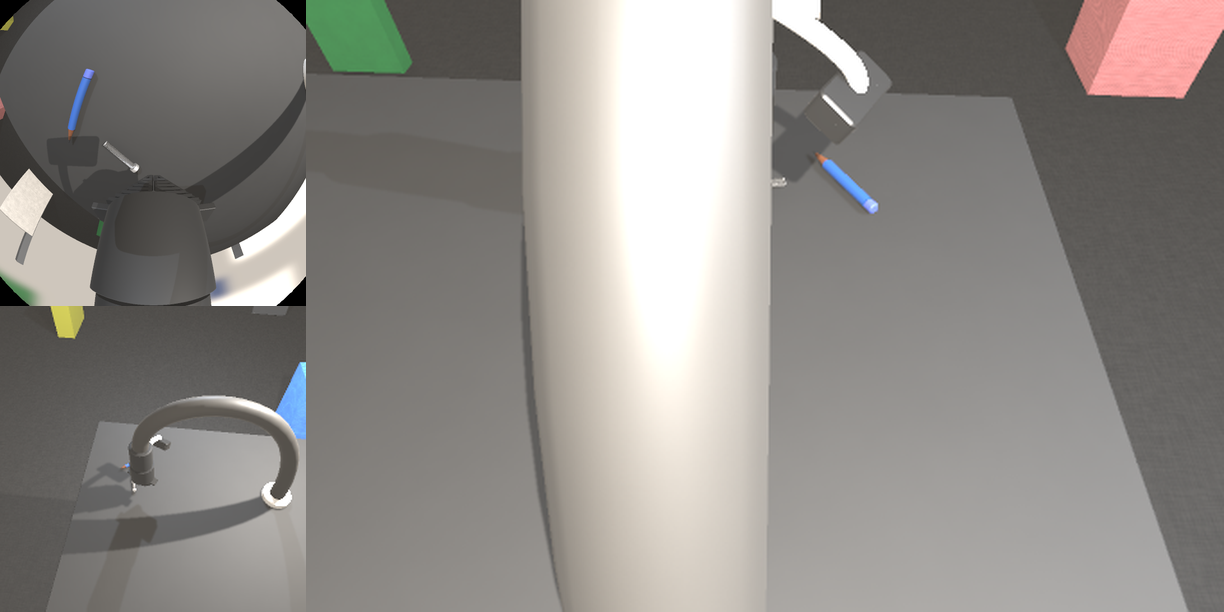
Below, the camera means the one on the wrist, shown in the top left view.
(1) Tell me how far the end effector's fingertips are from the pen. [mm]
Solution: 119 mm
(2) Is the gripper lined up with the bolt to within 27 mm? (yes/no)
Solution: no
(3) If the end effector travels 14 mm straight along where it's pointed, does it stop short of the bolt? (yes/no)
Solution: yes
